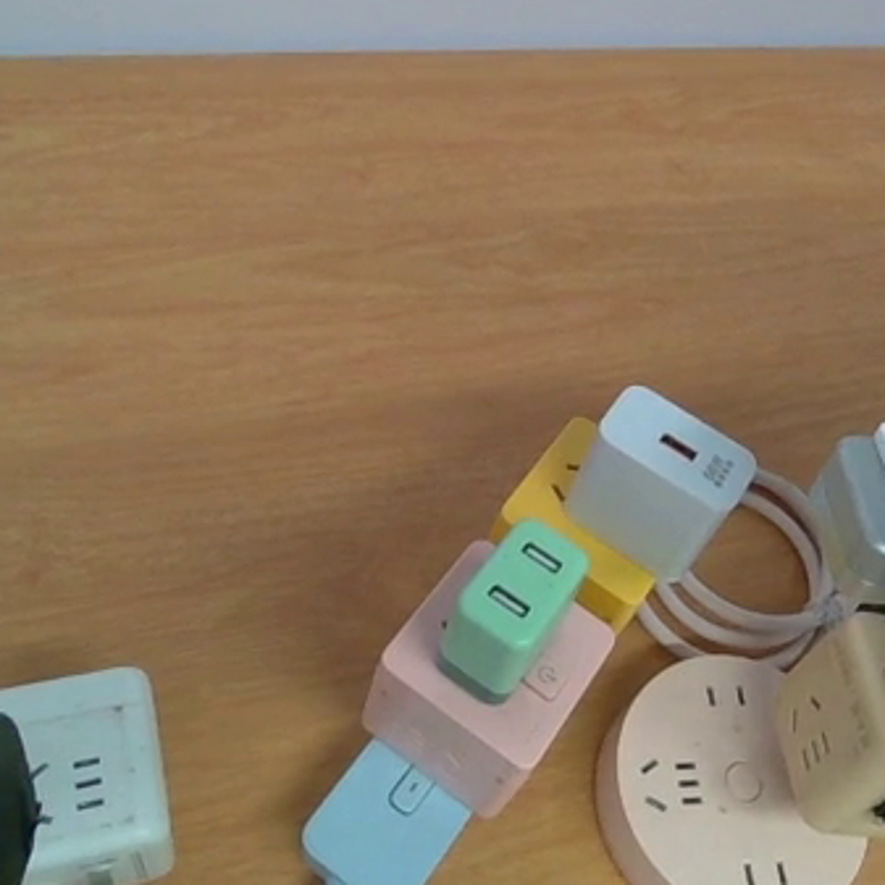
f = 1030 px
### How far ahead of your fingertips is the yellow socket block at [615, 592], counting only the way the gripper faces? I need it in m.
approx. 0.222 meters

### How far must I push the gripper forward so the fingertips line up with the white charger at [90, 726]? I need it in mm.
approx. 171 millimeters

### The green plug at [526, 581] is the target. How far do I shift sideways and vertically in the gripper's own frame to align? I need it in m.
0.005 meters to the right, 0.101 meters down

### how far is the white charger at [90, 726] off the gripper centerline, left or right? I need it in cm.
13.0 centimeters to the left

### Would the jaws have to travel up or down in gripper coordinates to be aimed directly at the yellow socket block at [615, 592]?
down

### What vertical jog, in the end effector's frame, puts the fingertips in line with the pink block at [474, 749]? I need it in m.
0.163 meters down

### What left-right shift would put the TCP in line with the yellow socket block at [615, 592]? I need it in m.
0.036 meters to the right

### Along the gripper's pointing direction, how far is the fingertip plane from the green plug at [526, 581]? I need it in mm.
approx. 175 millimeters

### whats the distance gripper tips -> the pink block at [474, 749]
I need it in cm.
approx. 23.8 centimeters

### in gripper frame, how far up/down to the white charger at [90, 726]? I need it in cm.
15.4 centimeters down

